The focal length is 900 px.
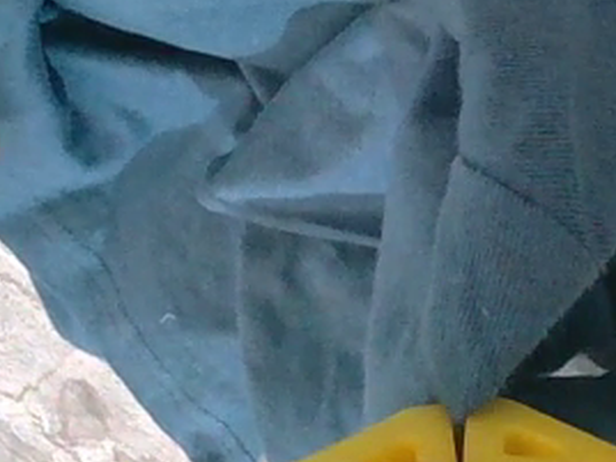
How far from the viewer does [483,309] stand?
95mm

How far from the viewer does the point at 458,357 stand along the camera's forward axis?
0.09 metres

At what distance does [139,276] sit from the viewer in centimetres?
29.1

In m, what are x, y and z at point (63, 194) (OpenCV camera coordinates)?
(-0.075, -0.012, 0.295)

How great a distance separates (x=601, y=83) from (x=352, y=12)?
10.3 centimetres

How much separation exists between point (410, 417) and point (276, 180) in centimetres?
14.6

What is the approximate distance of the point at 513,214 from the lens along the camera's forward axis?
9.9 centimetres

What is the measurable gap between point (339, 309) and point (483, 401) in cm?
15.0

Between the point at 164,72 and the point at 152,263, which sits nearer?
the point at 164,72

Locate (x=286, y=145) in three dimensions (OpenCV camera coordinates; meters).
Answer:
(-0.005, -0.022, 0.228)

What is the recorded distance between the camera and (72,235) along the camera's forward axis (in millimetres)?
302

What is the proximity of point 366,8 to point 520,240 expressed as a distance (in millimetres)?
111

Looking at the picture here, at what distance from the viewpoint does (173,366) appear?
0.30 meters

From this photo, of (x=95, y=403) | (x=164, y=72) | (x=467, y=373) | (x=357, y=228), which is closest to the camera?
(x=467, y=373)

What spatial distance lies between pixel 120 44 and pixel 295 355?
10.0 centimetres

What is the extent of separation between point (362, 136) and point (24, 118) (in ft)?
0.34

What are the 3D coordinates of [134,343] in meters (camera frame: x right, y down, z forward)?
(-0.054, 0.035, 0.306)

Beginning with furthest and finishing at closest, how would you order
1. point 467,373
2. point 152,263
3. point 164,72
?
point 152,263
point 164,72
point 467,373

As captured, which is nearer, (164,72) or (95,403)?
(164,72)

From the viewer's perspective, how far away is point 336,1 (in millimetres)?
197

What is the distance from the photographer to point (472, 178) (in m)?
0.10

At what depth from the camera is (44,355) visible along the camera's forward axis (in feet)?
1.36
